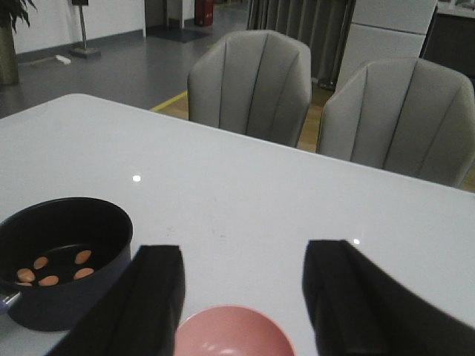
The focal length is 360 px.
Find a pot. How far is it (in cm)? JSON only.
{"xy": [63, 230], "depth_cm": 54.1}
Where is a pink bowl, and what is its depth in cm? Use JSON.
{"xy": [223, 330], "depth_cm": 43.3}
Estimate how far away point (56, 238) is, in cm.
53.9
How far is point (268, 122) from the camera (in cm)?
123.9
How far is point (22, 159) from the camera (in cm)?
79.8
